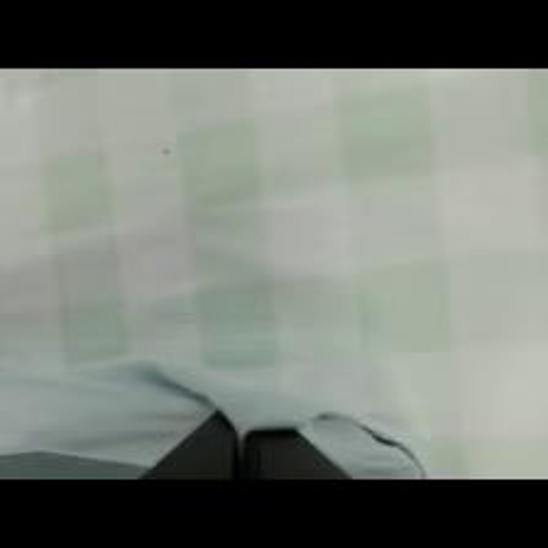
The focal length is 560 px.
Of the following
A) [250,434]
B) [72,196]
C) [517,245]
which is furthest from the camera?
[72,196]

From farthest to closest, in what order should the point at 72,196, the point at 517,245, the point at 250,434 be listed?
the point at 72,196
the point at 517,245
the point at 250,434

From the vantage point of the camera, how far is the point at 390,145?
248mm

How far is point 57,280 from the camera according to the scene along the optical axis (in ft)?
0.976

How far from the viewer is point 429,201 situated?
245 mm

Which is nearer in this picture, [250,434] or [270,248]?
[250,434]

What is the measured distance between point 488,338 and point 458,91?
0.106 metres

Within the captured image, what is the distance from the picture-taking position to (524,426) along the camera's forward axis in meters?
0.236

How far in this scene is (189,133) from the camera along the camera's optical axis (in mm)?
274

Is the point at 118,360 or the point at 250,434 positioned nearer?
the point at 250,434

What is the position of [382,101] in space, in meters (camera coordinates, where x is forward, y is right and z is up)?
(0.248, 0.064, 0.090)

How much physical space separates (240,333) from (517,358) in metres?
0.121

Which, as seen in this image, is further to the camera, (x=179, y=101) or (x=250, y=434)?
(x=179, y=101)

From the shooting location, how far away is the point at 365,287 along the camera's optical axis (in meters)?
0.256

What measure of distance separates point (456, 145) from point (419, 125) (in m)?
0.018

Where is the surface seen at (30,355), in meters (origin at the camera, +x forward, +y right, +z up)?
(0.305, -0.113, -0.027)

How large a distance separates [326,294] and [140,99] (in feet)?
0.441

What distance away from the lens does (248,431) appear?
0.176 meters

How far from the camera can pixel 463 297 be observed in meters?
0.242

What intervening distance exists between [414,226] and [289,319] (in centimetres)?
7.0

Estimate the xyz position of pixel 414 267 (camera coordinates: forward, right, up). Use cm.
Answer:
(25.0, 7.8, 1.7)

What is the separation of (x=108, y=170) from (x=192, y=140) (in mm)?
47

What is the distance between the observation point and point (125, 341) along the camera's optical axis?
289mm
